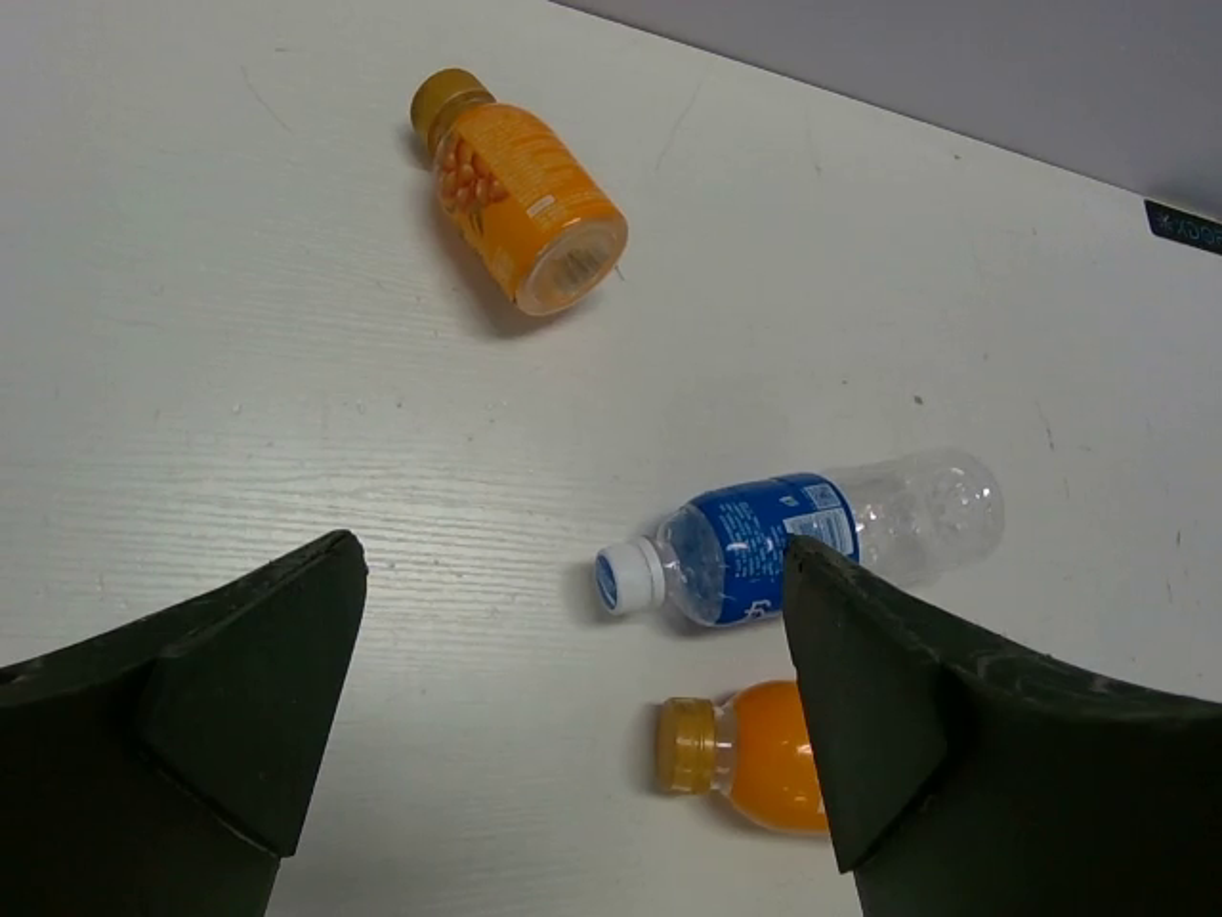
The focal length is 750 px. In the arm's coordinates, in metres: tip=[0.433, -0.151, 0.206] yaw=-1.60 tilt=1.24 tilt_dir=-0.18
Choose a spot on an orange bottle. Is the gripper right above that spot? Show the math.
Orange bottle: at (745, 749)
Where the gripper would land: (411, 639)
Offset right in the image ≈ 0.132 m
Offset up in the image ≈ -0.044 m
Image right, in the arm's axes = (cos(yaw), sin(yaw)) = (cos(-1.60), sin(-1.60)) = (-0.029, -1.000)
Image up, in the arm's axes = (-sin(yaw), cos(yaw)) = (1.000, -0.029)
Move = offset right · image right + offset up · image up = 0.132 · (-0.029, -1.000) + (-0.044) · (1.000, -0.029) = (-0.048, -0.131) m
Goal = tip + move = (0.433, -0.151) + (-0.048, -0.131) = (0.385, -0.282) m
Length of the move = √((-0.048)² + (-0.131)²) = 0.140 m
Lined up (within 0.02 m)? 0.140 ≥ 0.02, so no
